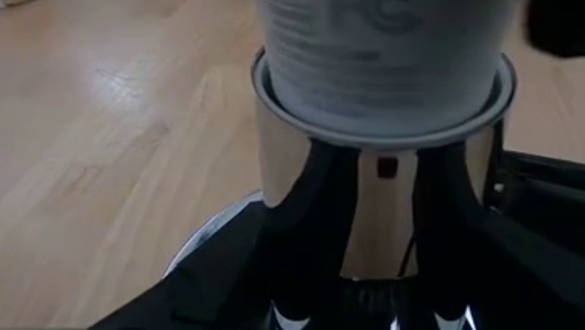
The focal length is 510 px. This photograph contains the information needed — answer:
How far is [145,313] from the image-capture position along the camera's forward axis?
0.209ft

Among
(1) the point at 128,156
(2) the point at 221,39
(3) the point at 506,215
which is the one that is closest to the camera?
(3) the point at 506,215

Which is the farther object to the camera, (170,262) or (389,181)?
(170,262)

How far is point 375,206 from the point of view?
77mm

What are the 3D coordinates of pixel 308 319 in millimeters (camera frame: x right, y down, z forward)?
(3, 27, 90)

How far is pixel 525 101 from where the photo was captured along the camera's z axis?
0.219 m

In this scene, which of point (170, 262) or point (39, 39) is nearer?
point (170, 262)

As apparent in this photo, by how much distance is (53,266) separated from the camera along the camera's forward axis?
156mm

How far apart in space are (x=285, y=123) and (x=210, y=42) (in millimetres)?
210

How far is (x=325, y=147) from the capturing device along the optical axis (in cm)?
7.3

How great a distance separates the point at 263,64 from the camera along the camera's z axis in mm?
82

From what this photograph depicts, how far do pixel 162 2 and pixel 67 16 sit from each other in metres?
0.057

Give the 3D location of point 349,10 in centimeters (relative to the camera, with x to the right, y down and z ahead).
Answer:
(0.7, -1.9, 5.9)

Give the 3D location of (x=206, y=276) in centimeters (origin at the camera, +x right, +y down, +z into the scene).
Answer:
(-1.2, 1.6, 7.4)

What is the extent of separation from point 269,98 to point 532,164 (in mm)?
97

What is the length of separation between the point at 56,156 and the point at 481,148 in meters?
0.171

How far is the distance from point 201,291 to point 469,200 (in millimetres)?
42

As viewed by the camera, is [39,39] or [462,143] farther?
[39,39]

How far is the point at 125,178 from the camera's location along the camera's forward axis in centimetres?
18.6

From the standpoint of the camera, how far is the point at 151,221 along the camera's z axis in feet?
0.552

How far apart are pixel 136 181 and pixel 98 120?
0.155 feet

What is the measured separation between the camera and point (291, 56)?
2.76 inches

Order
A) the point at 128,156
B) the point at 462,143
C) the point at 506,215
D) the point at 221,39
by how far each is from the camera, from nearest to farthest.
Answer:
the point at 462,143 → the point at 506,215 → the point at 128,156 → the point at 221,39
